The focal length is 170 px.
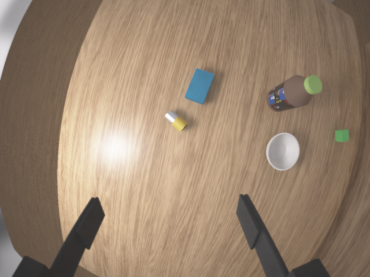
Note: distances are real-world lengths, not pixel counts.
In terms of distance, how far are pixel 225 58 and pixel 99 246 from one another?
71.9 centimetres

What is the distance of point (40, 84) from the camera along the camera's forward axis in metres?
1.528

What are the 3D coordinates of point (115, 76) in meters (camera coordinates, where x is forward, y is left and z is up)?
(0.407, 0.190, 0.171)

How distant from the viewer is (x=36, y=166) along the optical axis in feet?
5.250

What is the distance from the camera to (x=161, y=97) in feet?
1.292

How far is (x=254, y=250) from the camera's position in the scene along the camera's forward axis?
0.383 metres

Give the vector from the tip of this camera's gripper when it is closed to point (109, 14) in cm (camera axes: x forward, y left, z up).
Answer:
(30.7, 24.0, 45.6)

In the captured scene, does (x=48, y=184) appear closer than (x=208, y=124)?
No

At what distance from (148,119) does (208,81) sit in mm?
170

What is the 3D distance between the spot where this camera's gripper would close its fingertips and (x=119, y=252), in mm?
533

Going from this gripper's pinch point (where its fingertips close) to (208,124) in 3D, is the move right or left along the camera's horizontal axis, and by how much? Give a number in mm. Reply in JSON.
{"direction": "right", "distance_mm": 65}

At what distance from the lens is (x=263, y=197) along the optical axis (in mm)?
373

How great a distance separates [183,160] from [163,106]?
140mm

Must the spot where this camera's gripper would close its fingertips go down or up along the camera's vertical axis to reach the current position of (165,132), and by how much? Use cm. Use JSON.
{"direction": "up", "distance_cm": 5.8}

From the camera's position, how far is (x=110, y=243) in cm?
44.3

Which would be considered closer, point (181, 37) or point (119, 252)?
point (181, 37)

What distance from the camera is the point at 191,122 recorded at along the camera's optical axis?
388 millimetres

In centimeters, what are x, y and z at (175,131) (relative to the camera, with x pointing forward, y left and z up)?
(39.4, 2.3, 1.6)

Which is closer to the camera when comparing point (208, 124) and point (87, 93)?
point (208, 124)

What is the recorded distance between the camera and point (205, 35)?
371 millimetres

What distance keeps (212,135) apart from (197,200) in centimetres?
16.7

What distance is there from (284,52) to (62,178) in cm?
79.0

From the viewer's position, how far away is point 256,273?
0.384 metres

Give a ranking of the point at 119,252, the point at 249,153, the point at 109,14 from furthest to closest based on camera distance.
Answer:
the point at 119,252 > the point at 109,14 > the point at 249,153

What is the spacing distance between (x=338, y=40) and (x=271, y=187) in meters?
0.539

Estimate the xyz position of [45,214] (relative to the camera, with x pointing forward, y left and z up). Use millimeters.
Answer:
(1643, 2058, -1129)

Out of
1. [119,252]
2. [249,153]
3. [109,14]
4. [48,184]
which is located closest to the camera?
[249,153]
